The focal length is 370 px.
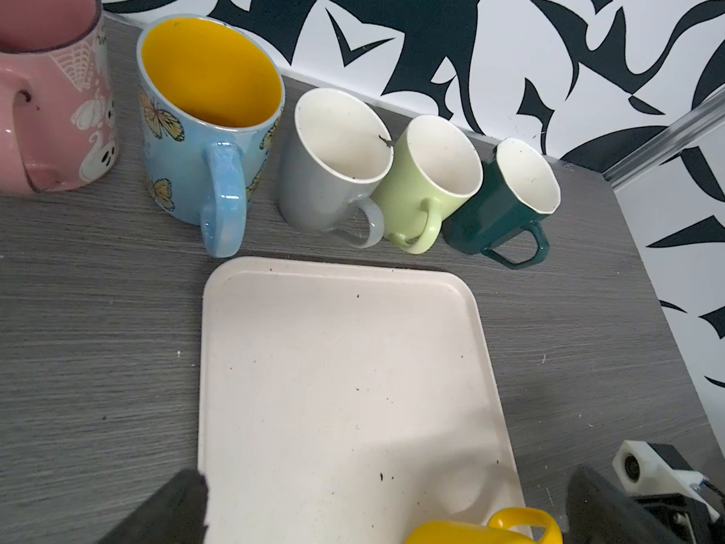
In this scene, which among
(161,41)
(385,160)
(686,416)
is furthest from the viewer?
(686,416)

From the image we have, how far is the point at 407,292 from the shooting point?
38.3 cm

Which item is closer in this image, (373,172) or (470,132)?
(373,172)

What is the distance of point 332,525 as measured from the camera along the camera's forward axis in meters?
0.27

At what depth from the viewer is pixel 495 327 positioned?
0.42 metres

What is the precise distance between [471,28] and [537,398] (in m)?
0.42

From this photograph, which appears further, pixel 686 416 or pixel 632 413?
pixel 686 416

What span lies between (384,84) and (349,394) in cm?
38.0

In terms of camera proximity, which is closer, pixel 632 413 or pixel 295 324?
pixel 295 324

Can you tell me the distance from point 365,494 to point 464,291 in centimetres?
21.8

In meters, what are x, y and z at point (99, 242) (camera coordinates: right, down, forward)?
(-0.187, -0.020, 0.278)

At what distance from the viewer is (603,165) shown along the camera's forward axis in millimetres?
733

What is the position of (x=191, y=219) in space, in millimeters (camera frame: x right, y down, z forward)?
(-131, -38, 298)

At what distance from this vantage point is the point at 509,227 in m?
0.37

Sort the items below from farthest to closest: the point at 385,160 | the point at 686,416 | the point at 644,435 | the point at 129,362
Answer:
the point at 686,416, the point at 644,435, the point at 385,160, the point at 129,362

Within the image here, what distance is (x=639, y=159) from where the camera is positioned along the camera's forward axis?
27.80 inches

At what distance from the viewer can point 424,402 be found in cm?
34.2

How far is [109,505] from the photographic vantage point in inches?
8.84

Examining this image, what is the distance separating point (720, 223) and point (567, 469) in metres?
0.52

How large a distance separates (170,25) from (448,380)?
33.8 centimetres

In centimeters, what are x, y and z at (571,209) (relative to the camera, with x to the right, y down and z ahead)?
(35.1, -9.8, 61.4)

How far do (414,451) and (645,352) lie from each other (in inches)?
17.46

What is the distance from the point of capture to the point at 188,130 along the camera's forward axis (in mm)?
222
